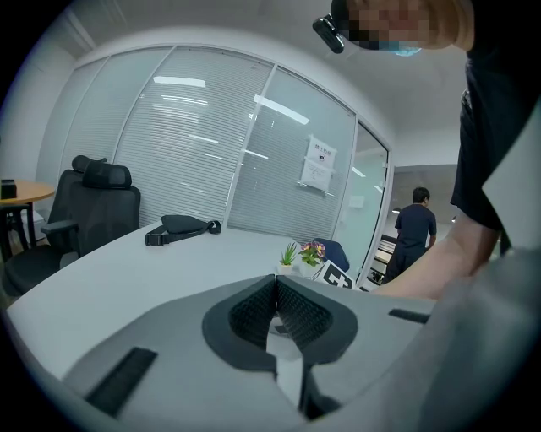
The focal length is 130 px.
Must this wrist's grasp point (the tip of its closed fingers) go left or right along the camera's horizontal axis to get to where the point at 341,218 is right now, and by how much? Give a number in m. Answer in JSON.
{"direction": "right", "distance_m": 0.726}

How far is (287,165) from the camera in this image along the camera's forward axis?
1.006m

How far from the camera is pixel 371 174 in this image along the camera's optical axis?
1.403 metres

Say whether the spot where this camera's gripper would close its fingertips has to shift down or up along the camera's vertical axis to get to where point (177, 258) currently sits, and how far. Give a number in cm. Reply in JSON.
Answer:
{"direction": "down", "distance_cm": 10.2}

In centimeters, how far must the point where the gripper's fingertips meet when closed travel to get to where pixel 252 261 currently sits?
45.7

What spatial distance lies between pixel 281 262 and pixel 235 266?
17.7 centimetres

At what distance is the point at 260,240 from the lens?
836 millimetres

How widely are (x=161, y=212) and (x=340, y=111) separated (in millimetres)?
1952

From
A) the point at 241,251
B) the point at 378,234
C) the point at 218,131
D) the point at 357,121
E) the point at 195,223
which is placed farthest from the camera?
the point at 378,234

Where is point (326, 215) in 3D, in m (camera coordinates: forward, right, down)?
(1.206, 0.547, 0.011)

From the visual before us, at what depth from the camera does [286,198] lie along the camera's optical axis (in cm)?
104.8

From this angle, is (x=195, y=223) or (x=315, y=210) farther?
(x=315, y=210)

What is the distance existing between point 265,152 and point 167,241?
34.12 inches

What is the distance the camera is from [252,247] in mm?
684

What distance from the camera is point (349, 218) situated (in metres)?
1.358

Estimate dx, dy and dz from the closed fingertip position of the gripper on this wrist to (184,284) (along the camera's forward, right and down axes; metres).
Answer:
(0.168, -0.241, 0.136)

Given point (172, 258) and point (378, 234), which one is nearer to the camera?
point (172, 258)

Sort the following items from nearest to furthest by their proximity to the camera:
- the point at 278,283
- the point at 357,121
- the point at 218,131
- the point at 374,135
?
1. the point at 278,283
2. the point at 218,131
3. the point at 357,121
4. the point at 374,135

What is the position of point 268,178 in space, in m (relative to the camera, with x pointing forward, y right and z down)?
(0.977, -0.025, -0.284)

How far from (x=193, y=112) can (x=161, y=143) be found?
1.078ft

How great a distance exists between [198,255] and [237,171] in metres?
0.647

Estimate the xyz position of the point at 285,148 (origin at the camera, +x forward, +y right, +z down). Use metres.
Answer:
(0.976, 0.113, -0.541)

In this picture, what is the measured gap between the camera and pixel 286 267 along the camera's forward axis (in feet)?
1.541

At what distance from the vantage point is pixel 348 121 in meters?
1.130

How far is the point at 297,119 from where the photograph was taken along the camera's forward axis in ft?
3.152

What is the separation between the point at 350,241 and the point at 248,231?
4.174 ft

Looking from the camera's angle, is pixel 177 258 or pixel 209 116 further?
pixel 209 116
